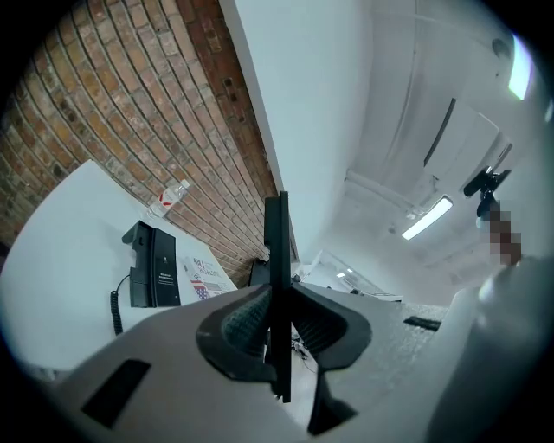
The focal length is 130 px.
Input: Please report the distance between the lens and pixel 379,121. A rough figure will do.
Output: Roughly 4 feet.
Input: Pixel 248,274 nearer to the lens than pixel 296,152? True or false?
Output: False.
Input: Estimate the distance that separates pixel 351,156 and pixel 369,211. A rough figure will do.
Output: Roughly 5 feet.
Input: Am I right that pixel 369,211 is closer to the camera than pixel 283,157, or not? True or false?
Output: False.
Input: How far does pixel 351,156 lie from the point of view of this shot? A rough figure will do.
Output: Roughly 6 feet.
Input: Depth estimate for pixel 392,286, please. A rough figure will do.
Output: Roughly 9 feet.
Input: Now find how far pixel 296,152 is from pixel 379,121. A rough figure will do.
Output: Roughly 5 feet.
